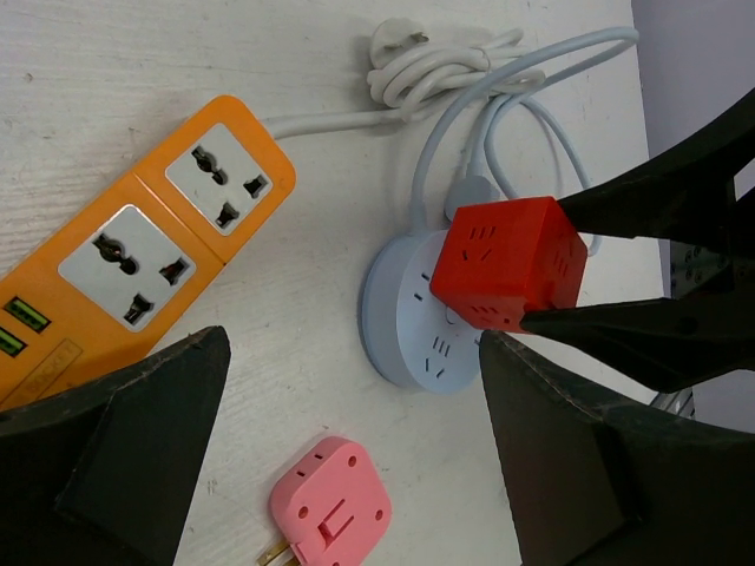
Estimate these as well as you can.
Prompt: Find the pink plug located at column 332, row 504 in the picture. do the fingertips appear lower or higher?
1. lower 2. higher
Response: 2

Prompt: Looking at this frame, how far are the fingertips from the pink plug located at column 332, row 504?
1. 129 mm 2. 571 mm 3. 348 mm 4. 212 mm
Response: 1

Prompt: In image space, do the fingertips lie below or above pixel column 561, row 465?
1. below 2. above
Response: 2

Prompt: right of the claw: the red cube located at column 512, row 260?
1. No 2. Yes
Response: 2

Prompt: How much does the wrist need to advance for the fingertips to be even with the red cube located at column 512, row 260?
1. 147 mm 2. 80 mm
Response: 2

